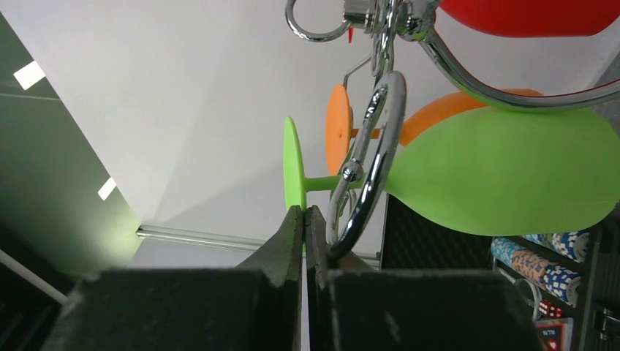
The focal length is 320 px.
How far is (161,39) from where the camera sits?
529 millimetres

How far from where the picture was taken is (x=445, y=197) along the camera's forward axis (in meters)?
0.156

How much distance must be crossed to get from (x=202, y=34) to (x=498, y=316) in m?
0.572

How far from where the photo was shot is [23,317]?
1.750 m

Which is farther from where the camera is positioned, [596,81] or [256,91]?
[256,91]

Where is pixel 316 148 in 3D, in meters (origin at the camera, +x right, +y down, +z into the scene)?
(0.016, -0.057, 0.650)

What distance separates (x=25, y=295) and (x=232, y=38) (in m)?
2.080

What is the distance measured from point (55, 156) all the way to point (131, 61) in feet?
2.604

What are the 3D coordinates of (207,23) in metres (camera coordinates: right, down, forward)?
(-0.160, -0.242, 0.496)

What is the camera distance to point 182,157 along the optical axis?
28.66 inches

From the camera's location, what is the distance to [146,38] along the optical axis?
0.532 metres

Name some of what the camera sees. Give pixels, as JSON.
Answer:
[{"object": "green wine glass", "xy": [504, 172]}, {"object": "wine glass rack", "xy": [380, 131]}]

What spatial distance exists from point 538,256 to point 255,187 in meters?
0.562

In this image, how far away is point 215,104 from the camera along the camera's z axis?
0.609 meters

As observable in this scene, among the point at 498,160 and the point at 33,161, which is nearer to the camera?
the point at 498,160

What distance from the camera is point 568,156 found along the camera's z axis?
0.150 meters

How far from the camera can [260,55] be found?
1.714 feet
